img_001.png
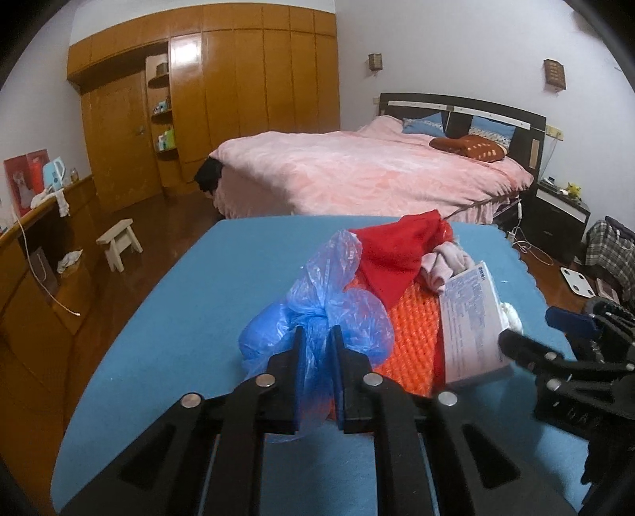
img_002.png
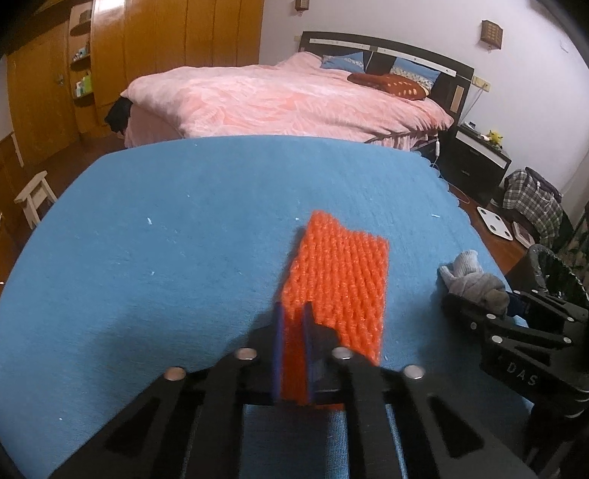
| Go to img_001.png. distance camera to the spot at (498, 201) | 966 mm. |
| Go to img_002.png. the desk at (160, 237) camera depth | 166 mm. |
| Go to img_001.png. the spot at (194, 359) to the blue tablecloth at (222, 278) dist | 129 mm. |
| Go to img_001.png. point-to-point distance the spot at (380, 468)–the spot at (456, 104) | 2583 mm. |
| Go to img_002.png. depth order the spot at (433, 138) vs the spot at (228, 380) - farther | The spot at (433, 138). |
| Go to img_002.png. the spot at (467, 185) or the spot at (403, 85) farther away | The spot at (467, 185). |
